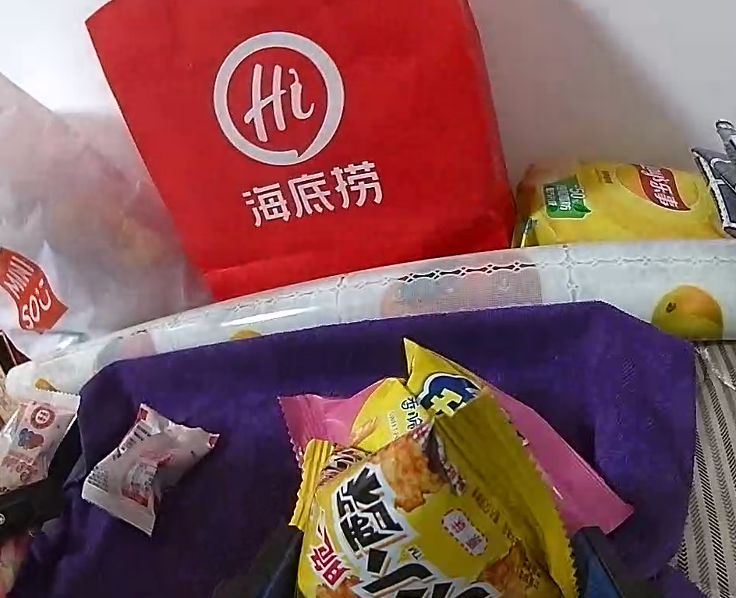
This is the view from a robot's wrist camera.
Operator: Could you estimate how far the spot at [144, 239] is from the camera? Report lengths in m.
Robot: 0.365m
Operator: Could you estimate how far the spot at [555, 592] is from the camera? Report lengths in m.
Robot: 0.083m
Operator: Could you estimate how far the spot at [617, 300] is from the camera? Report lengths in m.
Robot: 0.212m
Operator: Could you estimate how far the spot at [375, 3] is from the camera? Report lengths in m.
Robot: 0.213m
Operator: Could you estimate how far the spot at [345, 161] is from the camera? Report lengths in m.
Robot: 0.273m
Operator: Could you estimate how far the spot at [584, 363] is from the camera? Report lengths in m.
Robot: 0.200m
